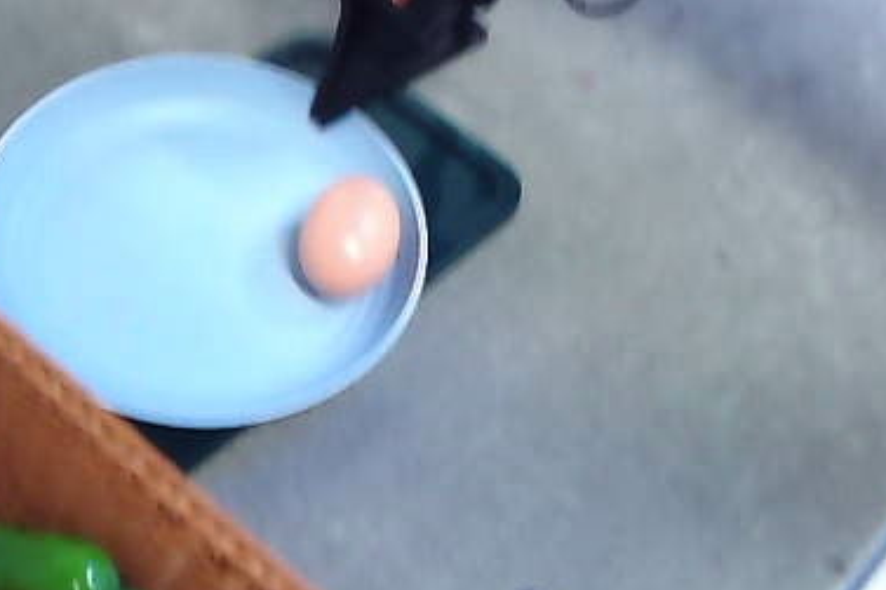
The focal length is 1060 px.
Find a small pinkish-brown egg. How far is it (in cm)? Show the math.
Location: (351, 231)
Edges: (350, 177), (350, 295)
Apparent span = 295 - 177 = 118 px
Actual span ≈ 5.7 cm
Depth = focal length · actual span / apparent span = 1060 · 5.7 / 118 = 51.2 cm
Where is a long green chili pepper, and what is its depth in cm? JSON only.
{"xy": [1, 565], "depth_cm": 37.3}
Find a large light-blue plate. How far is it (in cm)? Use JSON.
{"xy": [146, 193], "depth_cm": 52.4}
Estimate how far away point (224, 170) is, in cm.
53.6
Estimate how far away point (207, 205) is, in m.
0.52
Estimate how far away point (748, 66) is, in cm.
62.0
